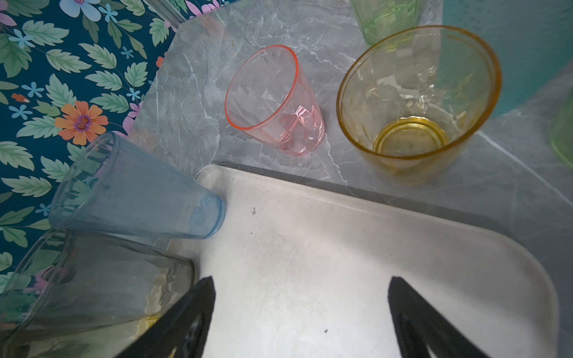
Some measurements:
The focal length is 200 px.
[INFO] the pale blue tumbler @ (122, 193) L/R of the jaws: left
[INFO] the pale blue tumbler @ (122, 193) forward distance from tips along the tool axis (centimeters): 8.7
